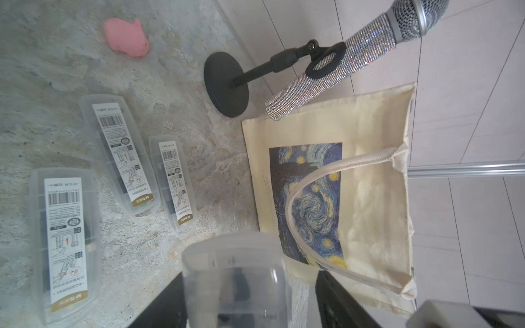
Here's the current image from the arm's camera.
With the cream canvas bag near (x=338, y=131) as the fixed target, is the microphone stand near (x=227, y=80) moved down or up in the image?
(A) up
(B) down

(B) down

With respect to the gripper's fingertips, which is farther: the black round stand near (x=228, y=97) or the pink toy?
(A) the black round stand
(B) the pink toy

(A) the black round stand

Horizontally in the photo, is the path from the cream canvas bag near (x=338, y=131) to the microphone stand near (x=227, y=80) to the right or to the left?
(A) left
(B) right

(A) left

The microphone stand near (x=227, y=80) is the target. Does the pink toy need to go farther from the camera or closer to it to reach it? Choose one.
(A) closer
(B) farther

(B) farther

